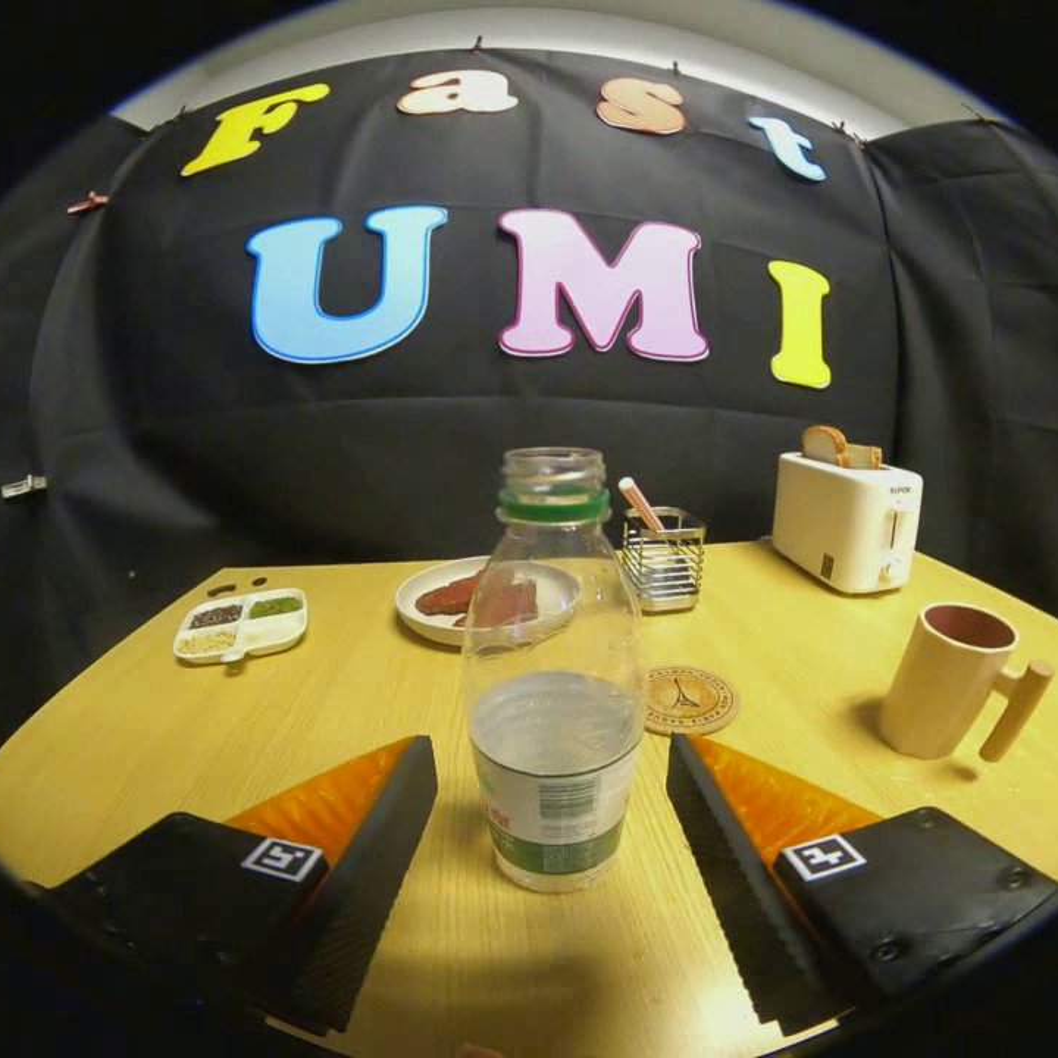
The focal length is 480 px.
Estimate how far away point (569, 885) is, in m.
0.160
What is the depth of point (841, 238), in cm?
75.0
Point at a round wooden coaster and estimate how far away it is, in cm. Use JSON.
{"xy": [689, 700], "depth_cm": 32.1}
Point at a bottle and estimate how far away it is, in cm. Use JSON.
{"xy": [553, 681], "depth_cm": 12.8}
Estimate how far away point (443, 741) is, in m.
0.286
